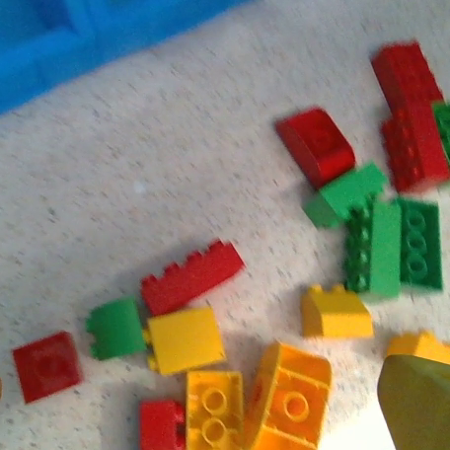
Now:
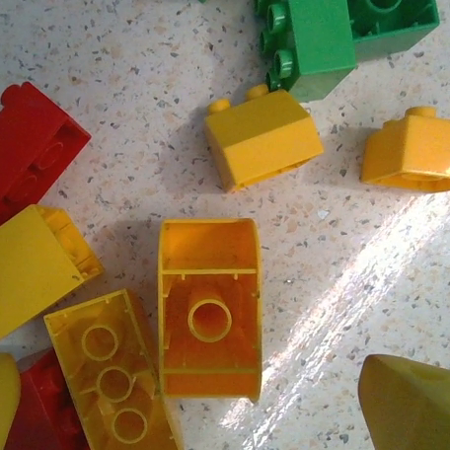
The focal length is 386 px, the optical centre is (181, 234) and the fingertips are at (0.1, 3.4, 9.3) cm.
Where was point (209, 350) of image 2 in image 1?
[291, 425]
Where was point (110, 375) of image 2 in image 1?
[211, 425]
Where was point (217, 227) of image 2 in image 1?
[305, 355]
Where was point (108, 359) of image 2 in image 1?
[215, 413]
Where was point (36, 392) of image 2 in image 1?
[171, 417]
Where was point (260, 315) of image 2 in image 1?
[324, 415]
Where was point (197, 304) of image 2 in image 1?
[291, 394]
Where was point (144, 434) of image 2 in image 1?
out of view
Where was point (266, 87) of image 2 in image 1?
[344, 287]
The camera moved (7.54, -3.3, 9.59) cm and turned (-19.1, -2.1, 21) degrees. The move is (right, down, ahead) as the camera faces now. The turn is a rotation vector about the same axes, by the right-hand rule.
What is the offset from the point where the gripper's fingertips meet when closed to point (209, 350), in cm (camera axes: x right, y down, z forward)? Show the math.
In image 1: (291, 425)
Lens distortion: small
Without the rotation = (291, 425) rotated by (19.1, 2.1, -21) degrees = (332, 238)
Parallax in x = 332 − 209 = 123 px
Pixels from centre = 332 − 181 = 151 px
Depth = (focal length × move right − pixels from centre × move ahead) ÷ parallax = (386 × 7.54 − 151 × 9.59) ÷ 123 = (2910.44 − 1448.09) ÷ 123 = 1462.35 ÷ 123 = 11.9 cm
Right of the camera = (x − centre x) × depth ÷ focal length = (209 − 181) × 11.9 ÷ 386 = 0.9 cm
Down from the camera = (y − centre y) × depth ÷ focal length = (350 − 234) × 11.9 ÷ 386 = 3.6 cm
From the fingertips = (right, down, depth) − fingertips = (0.9, 3.6, 11.9) − (0.1, 3.4, 9.3) = (0.8, 0.2, 2.6) cm
Would the fingertips close on that exact spot? no
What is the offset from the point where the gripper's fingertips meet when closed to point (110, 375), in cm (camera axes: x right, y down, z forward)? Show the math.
In image 1: (211, 425)
Lens distortion: small
Without the rotation = (211, 425) rotated by (19.1, 2.1, -21) degrees = (260, 263)
Parallax in x = 260 − 110 = 150 px
Pixels from centre = 260 − 181 = 79 px
Depth = (focal length × move right − pixels from centre × move ahead) ÷ parallax = (386 × 7.54 − 79 × 9.59) ÷ 150 = (2910.44 − 757.61) ÷ 150 = 2152.83 ÷ 150 = 14.4 cm
Right of the camera = (x − centre x) × depth ÷ focal length = (110 − 181) × 14.4 ÷ 386 = -2.6 cm
Down from the camera = (y − centre y) × depth ÷ focal length = (375 − 234) × 14.4 ÷ 386 = 5.3 cm
From the fingertips = (right, down, depth) − fingertips = (-2.6, 5.3, 14.4) − (0.1, 3.4, 9.3) = (-2.7, 1.9, 5.1) cm
Would the fingertips close on that exact spot? no
